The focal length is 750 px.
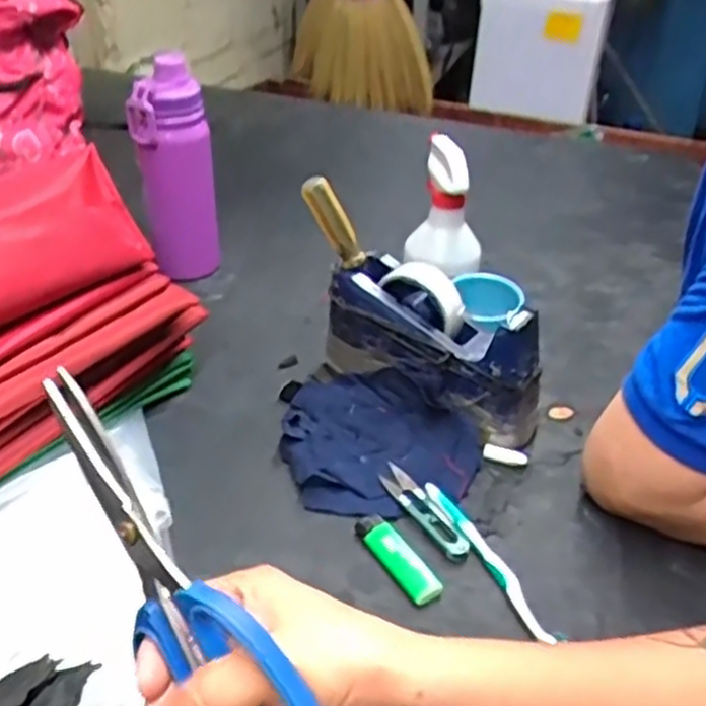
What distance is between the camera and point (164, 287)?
0.655 metres

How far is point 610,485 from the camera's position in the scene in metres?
0.554

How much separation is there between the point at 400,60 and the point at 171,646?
1.830 m

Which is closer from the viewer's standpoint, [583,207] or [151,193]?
[151,193]

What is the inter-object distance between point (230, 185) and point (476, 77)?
1.345 m

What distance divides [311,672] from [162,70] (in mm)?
659

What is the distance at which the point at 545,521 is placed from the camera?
1.907ft

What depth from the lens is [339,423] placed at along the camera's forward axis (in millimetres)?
656

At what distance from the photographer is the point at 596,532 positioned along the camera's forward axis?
0.575m

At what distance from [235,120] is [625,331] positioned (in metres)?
0.762

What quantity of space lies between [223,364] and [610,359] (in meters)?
0.389

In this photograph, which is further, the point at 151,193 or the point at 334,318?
the point at 151,193

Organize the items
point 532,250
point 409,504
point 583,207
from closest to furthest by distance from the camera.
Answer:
point 409,504
point 532,250
point 583,207

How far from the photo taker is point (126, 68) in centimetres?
153.2

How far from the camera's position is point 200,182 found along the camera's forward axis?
81.5 centimetres

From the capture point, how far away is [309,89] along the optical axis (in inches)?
81.82

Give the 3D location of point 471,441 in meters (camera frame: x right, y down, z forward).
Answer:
(0.101, 0.076, 0.645)

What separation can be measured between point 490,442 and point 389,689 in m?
0.368

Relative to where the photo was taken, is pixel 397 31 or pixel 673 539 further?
pixel 397 31

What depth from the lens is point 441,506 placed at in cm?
58.3

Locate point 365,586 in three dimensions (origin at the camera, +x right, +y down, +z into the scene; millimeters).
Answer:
(9, 163, 526)

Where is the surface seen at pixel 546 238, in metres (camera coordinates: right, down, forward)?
(0.261, -0.154, 1.018)

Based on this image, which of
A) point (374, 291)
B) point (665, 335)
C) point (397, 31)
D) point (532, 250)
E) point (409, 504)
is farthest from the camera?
point (397, 31)
